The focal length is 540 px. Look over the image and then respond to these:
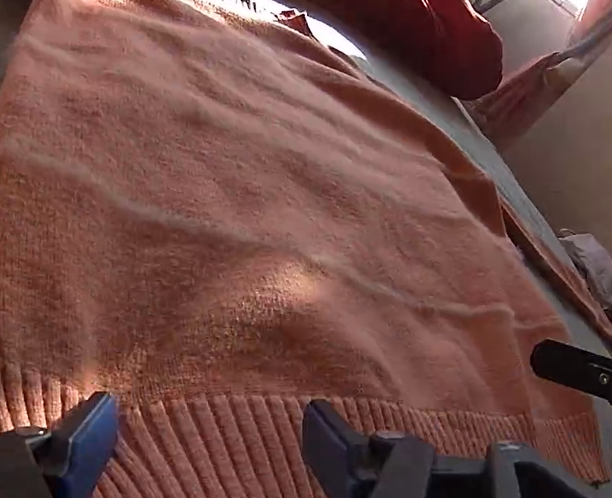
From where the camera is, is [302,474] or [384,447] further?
[302,474]

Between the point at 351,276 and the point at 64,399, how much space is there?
0.569 feet

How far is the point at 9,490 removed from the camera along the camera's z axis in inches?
2.65

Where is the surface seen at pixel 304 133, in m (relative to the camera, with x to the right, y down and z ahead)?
(0.000, -0.077, 0.361)

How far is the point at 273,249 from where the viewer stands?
246mm

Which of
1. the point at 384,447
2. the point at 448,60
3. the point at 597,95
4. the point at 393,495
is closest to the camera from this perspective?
the point at 393,495

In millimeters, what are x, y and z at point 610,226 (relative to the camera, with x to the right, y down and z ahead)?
(1081, -91, 1697)

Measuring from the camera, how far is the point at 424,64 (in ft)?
3.288

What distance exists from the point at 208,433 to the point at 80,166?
11.2 cm

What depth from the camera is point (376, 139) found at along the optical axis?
1.459ft

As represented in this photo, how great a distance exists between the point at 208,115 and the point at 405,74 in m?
0.673

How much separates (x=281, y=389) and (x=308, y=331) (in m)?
0.037

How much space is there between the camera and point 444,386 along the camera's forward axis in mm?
272

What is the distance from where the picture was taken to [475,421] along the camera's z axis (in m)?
0.269

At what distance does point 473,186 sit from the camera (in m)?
0.514

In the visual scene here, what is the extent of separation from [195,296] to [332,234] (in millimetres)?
119

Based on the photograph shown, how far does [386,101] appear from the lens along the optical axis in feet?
1.700

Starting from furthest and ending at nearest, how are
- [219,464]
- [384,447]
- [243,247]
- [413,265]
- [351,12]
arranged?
[351,12] → [413,265] → [243,247] → [219,464] → [384,447]

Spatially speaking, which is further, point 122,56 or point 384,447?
point 122,56

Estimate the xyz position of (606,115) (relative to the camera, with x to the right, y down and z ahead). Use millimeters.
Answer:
(1158, -506, 1796)

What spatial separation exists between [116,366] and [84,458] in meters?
0.064

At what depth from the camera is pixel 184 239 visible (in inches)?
8.30

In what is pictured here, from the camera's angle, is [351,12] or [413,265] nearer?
[413,265]
